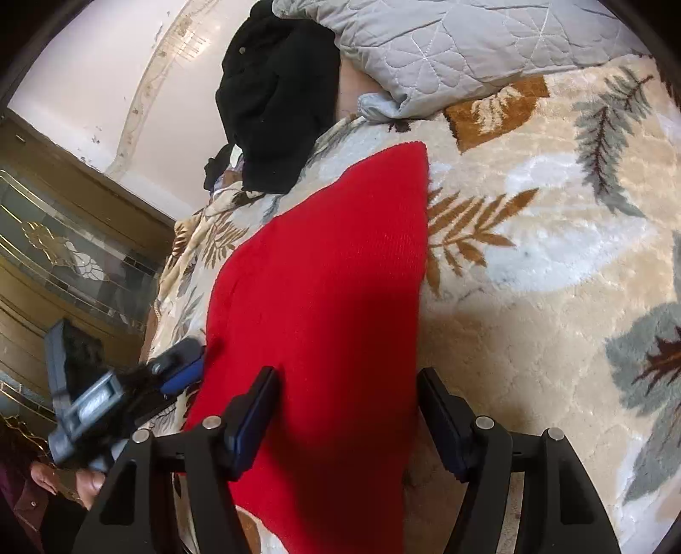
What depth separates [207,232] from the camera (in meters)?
0.53

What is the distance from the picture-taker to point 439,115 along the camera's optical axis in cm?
21.2

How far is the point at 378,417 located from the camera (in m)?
0.11

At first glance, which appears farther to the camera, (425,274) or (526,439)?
(425,274)

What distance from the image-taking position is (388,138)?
25.6 centimetres

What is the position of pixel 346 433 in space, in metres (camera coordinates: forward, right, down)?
(0.103, 0.000, 0.057)

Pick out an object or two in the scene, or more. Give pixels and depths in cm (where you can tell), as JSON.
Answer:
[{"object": "grey pillow", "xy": [447, 51]}, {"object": "leaf-print blanket", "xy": [532, 298], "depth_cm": 11.3}]

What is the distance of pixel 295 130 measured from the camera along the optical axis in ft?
1.17

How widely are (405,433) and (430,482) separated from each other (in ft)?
0.12

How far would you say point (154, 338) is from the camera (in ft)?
1.88

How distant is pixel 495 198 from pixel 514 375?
0.12 meters

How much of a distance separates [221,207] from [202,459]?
0.51m

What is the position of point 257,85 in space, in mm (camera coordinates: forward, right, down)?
(333, -157, -385)

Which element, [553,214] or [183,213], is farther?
[183,213]

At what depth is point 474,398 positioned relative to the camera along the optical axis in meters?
0.12

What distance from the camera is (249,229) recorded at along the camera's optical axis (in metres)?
0.39

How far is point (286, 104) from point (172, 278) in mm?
537

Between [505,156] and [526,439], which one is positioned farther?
[505,156]
